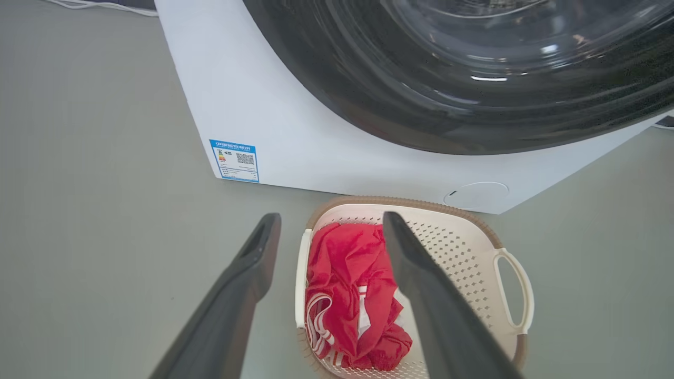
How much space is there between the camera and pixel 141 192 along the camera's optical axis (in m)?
0.467

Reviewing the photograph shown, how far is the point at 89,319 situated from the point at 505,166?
0.679m

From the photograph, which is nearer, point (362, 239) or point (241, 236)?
point (362, 239)

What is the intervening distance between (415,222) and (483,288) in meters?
0.141

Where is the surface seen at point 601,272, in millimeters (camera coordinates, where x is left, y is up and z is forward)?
(-628, -213, 579)

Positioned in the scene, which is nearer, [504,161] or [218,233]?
[504,161]

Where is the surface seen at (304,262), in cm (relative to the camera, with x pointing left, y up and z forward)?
(3.7, -9.5, 30.5)

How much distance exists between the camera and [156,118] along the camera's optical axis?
21.56 inches

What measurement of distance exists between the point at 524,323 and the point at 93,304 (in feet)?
1.999

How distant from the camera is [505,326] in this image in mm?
343

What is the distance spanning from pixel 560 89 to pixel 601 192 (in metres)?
0.696

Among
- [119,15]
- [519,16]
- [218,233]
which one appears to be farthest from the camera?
[119,15]

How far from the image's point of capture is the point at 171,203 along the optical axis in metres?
0.467

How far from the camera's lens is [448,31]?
249 mm

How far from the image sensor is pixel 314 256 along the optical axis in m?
0.364

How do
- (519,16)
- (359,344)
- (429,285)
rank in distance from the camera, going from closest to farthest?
(429,285) < (519,16) < (359,344)

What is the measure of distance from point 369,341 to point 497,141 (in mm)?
311

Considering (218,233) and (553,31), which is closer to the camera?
(553,31)

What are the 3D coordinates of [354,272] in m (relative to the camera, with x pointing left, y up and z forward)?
(-0.027, -0.131, 0.375)

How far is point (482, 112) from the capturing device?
0.291m

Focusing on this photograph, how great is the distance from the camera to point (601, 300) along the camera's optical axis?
21.49 inches

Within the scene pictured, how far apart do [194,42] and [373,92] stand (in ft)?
0.608

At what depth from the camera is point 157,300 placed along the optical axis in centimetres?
38.7
